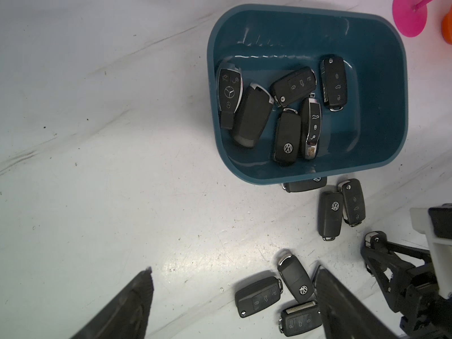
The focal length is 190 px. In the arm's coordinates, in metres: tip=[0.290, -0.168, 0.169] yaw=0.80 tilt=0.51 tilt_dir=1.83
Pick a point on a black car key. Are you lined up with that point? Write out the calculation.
Black car key: pixel (258, 295)
Going straight down, the gripper lands at: (193, 206)
Error right in the picture ≈ 0.083 m
Error up in the picture ≈ -0.114 m
Picture right, in the arm's axes = (cos(yaw), sin(yaw)) = (cos(0.80), sin(0.80)) = (0.697, 0.717)
Picture up, in the arm's axes = (-sin(yaw), cos(yaw)) = (-0.717, 0.697)
Move = error right * picture right + error up * picture up = 0.083 * (0.697, 0.717) + (-0.114) * (-0.717, 0.697) = (0.140, -0.020) m
Target = tip + move = (0.290, -0.168) + (0.140, -0.020) = (0.430, -0.188) m
Length of the move = sqrt(0.140^2 + (-0.020)^2) = 0.141 m
Lined up (within 0.02 m)? 0.141 >= 0.02, so no
